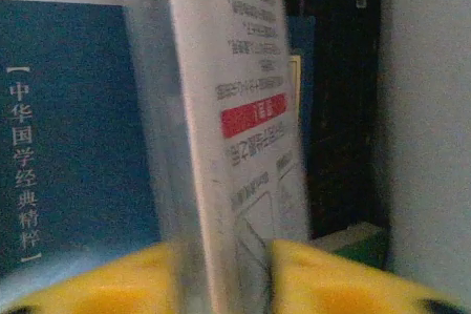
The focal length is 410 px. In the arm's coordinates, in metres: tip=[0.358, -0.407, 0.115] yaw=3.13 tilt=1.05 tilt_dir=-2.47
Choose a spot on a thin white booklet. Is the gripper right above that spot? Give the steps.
Thin white booklet: at (233, 66)
Going straight down, the gripper lands at: (228, 258)
Error right in the picture ≈ 0.002 m
Error up in the picture ≈ 0.046 m
Picture right, in the arm's axes = (cos(yaw), sin(yaw)) = (cos(3.13), sin(3.13)) = (-1.000, 0.012)
Picture up, in the arm's axes = (-sin(yaw), cos(yaw)) = (-0.012, -1.000)
Move = error right × picture right + error up × picture up = 0.002 × (-1.000, 0.012) + 0.046 × (-0.012, -1.000) = (-0.003, -0.046) m
Target = tip + move = (0.358, -0.407) + (-0.003, -0.046) = (0.355, -0.453) m
Length of the move = √((-0.003)² + (-0.046)²) = 0.046 m
Lined up (within 0.02 m)? 0.046 ≥ 0.02, so no
